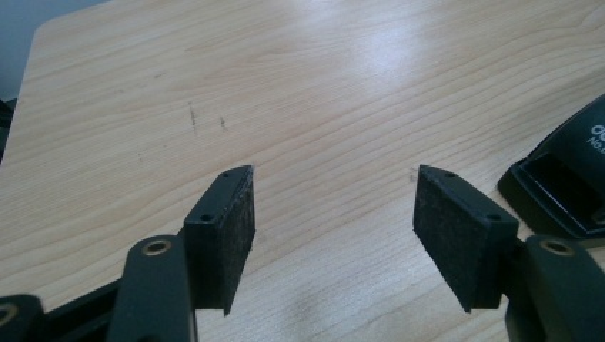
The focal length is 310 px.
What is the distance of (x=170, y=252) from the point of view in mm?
66

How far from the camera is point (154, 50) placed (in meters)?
0.304

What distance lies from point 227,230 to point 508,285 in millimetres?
65

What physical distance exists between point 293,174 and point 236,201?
4.38 inches

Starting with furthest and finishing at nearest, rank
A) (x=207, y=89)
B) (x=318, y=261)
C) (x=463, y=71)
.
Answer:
(x=207, y=89), (x=463, y=71), (x=318, y=261)

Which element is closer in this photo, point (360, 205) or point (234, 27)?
point (360, 205)

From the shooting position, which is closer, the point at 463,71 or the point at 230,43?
the point at 463,71

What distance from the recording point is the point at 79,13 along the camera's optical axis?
1.251ft

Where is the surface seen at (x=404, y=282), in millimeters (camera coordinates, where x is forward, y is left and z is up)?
(148, -50, -55)

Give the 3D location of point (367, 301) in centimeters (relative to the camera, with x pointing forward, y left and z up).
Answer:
(14.6, -3.1, -6.2)

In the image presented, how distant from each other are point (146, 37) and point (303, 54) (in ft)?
0.583

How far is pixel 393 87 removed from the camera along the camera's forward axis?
0.750ft

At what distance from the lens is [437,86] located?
0.224m

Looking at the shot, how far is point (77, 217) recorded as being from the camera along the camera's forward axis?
196 mm

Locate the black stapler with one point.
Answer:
(571, 183)

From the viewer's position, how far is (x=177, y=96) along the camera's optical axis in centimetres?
25.6

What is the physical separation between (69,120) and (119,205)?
0.117 metres

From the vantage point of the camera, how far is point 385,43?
26.2cm
